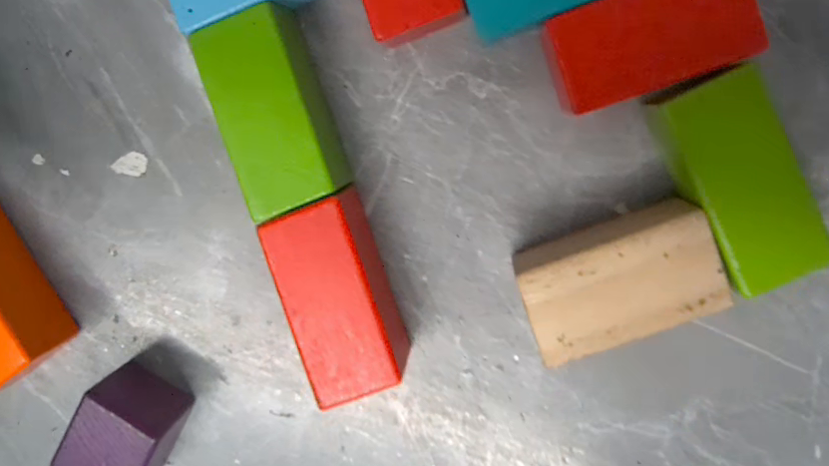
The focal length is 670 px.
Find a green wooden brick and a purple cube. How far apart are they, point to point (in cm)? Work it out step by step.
Green wooden brick: at (719, 129), depth ~ 19.8 cm
Purple cube: at (121, 437), depth ~ 22.2 cm
Difference across the image ~ 20.9 cm
Depth difference = 22.2 - 19.8 = 2.4 cm
Total distance = sqrt(difference across the image**2 + depth difference**2) = sqrt(20.9**2 + 2.4**2) = 21.0 cm
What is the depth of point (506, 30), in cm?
20.3
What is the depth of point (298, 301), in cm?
21.3
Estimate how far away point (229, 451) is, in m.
0.249
